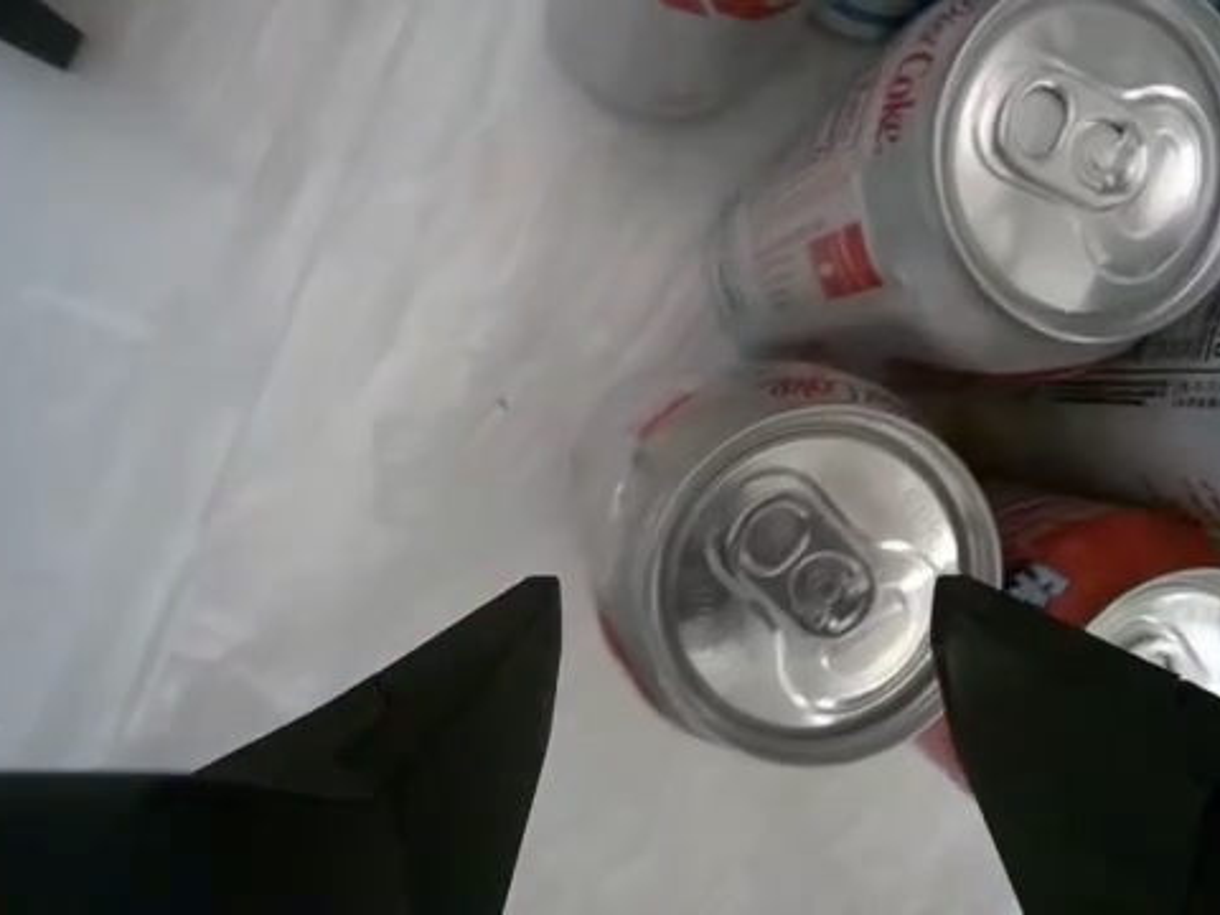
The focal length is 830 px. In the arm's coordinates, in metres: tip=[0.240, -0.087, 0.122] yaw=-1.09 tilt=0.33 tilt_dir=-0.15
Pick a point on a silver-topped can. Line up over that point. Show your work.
Silver-topped can: at (799, 573)
Where the gripper would land: (732, 602)
Error right in the image ≈ 0.010 m
Error up in the image ≈ 0.004 m
Image right, in the arm's axes = (cos(yaw), sin(yaw)) = (cos(-1.09), sin(-1.09)) = (0.462, -0.887)
Image up, in the arm's axes = (-sin(yaw), cos(yaw)) = (0.887, 0.462)
Move = error right × image right + error up × image up = 0.010 × (0.462, -0.887) + 0.004 × (0.887, 0.462) = (0.008, -0.007) m
Target = tip + move = (0.240, -0.087) + (0.008, -0.007) = (0.248, -0.094) m
Length of the move = √(0.008² + (-0.007)²) = 0.011 m
Lined up before moving (within 0.02 m)? 0.011 < 0.02, so yes
